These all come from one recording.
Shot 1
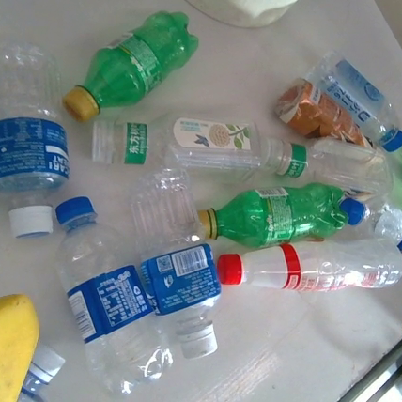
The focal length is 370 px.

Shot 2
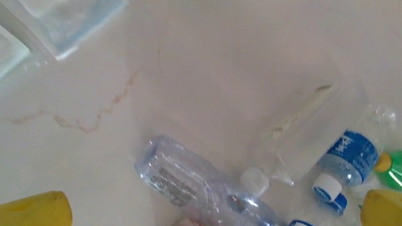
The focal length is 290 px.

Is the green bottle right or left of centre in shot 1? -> left
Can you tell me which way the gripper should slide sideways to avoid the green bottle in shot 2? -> left
